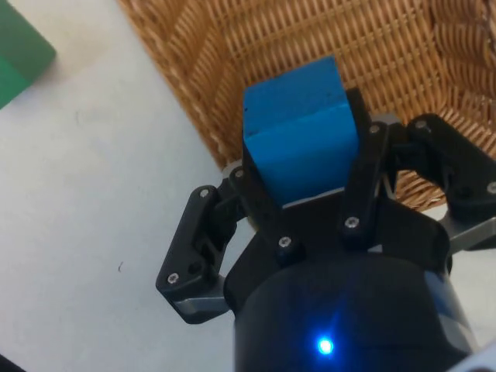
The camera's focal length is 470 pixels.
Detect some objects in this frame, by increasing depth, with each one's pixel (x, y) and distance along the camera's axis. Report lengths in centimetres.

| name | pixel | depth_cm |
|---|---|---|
| green block | [25, 54] | 30.5 |
| brown wicker basket | [408, 59] | 32.0 |

